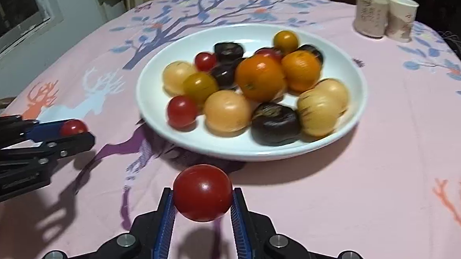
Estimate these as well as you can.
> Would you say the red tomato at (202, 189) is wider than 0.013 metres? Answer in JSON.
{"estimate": true}
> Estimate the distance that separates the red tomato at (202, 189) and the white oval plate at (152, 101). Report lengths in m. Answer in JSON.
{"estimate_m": 0.169}
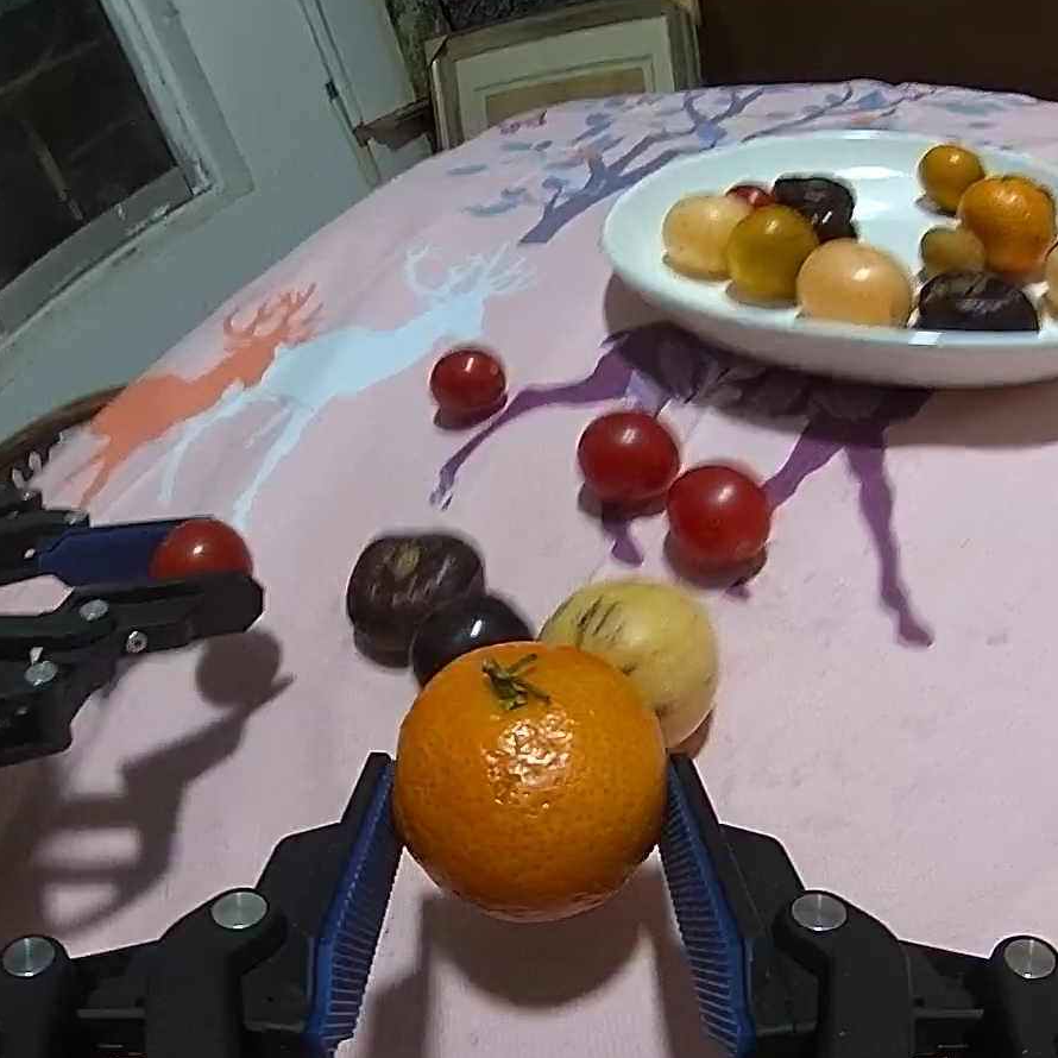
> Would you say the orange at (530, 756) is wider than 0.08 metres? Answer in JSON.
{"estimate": false}
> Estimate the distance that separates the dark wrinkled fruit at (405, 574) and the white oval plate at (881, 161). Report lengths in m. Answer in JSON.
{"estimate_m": 0.353}
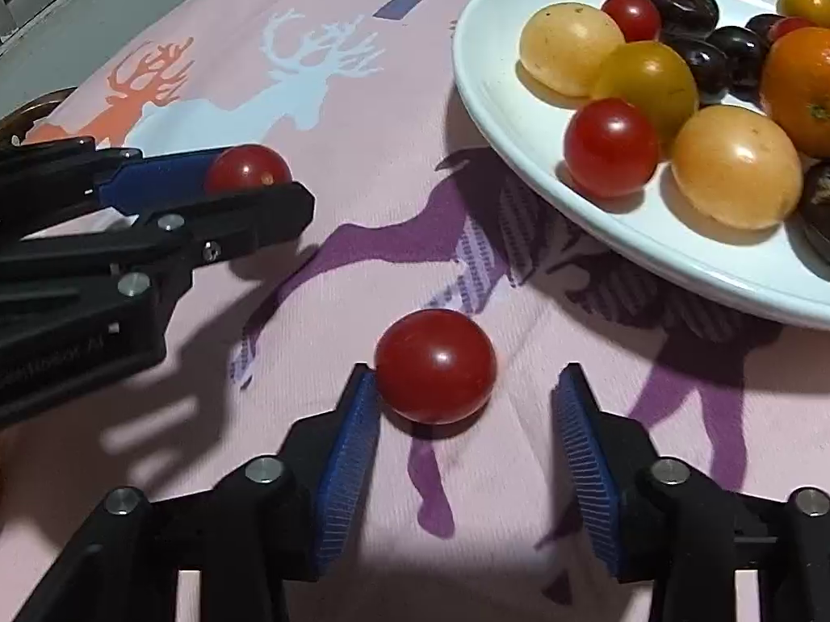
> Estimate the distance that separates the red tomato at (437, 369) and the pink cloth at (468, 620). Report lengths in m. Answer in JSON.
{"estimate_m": 0.064}
